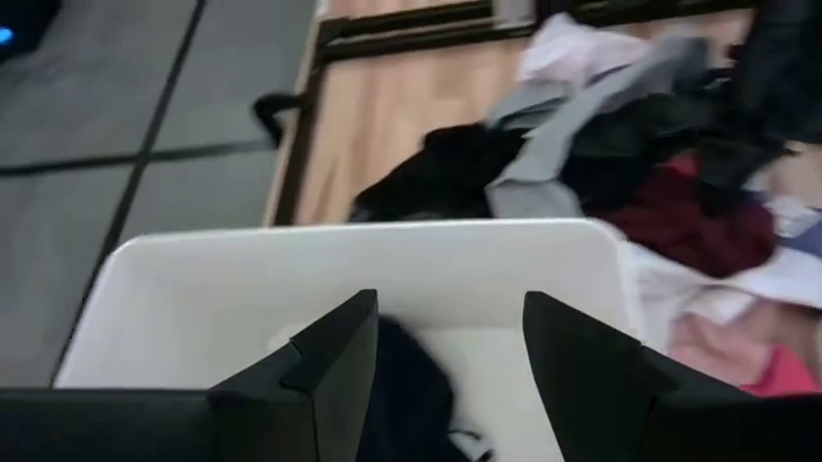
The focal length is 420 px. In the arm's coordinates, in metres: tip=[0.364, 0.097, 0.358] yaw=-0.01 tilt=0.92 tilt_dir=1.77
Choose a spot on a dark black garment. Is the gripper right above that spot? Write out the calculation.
Dark black garment: at (432, 188)
Where the gripper would land: (525, 435)
Error right in the picture ~ -0.064 m
Error up in the picture ~ 0.247 m
Picture right, in the arm's axes = (cos(yaw), sin(yaw)) = (cos(-0.01), sin(-0.01)) = (1.000, -0.010)
Picture up, in the arm's axes = (-sin(yaw), cos(yaw)) = (0.010, 1.000)
Move = error right * picture right + error up * picture up = -0.064 * (1.000, -0.010) + 0.247 * (0.010, 1.000) = (-0.062, 0.248) m
Goal = tip + move = (0.364, 0.097) + (-0.062, 0.248) = (0.302, 0.345) m
Distance to move = sqrt((-0.062)**2 + 0.248**2) = 0.256 m
Lined up (within 0.02 m)? 0.256 >= 0.02, so no
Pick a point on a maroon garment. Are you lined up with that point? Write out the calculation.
Maroon garment: at (723, 244)
Where the gripper would land: (525, 435)
Error right in the picture ~ 0.194 m
Error up in the picture ~ 0.139 m
Picture right, in the arm's axes = (cos(yaw), sin(yaw)) = (cos(-0.01), sin(-0.01)) = (1.000, -0.010)
Picture up, in the arm's axes = (-sin(yaw), cos(yaw)) = (0.010, 1.000)
Move = error right * picture right + error up * picture up = 0.194 * (1.000, -0.010) + 0.139 * (0.010, 1.000) = (0.195, 0.137) m
Goal = tip + move = (0.364, 0.097) + (0.195, 0.137) = (0.559, 0.234) m
Distance to move = sqrt(0.195**2 + 0.137**2) = 0.238 m
Lined up (within 0.02 m)? 0.238 >= 0.02, so no
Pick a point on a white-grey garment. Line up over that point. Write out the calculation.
White-grey garment: at (527, 193)
Where the gripper would land: (525, 435)
Error right in the picture ~ 0.034 m
Error up in the picture ~ 0.198 m
Picture right, in the arm's axes = (cos(yaw), sin(yaw)) = (cos(-0.01), sin(-0.01)) = (1.000, -0.010)
Picture up, in the arm's axes = (-sin(yaw), cos(yaw)) = (0.010, 1.000)
Move = error right * picture right + error up * picture up = 0.034 * (1.000, -0.010) + 0.198 * (0.010, 1.000) = (0.036, 0.198) m
Goal = tip + move = (0.364, 0.097) + (0.036, 0.198) = (0.400, 0.295) m
Distance to move = sqrt(0.036**2 + 0.198**2) = 0.201 m
Lined up to begin with (within 0.02 m)? 0.201 >= 0.02, so no
